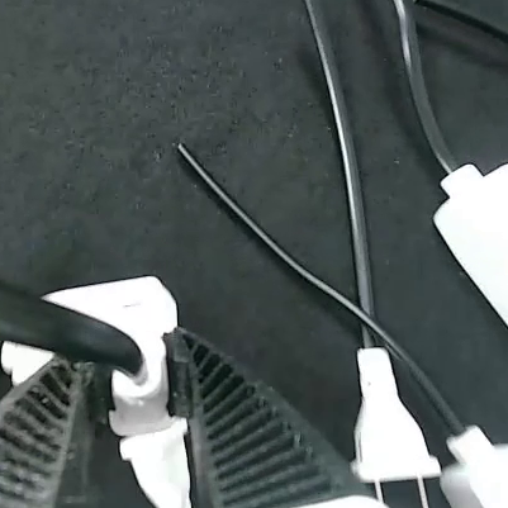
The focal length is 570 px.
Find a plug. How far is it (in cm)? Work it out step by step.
Pixel: (390, 441)
Opposite edges: (354, 458), (420, 428)
Apparent size = √((420 - 354)² + (458 - 428)²) = 72 px
Actual size ≈ 2.1 cm
Distance = focal length · actual size / apparent size = 570 · 2.1 / 72 = 16.6 cm
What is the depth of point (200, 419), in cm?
10.2
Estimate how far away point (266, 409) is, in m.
0.10
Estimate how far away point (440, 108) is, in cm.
20.7
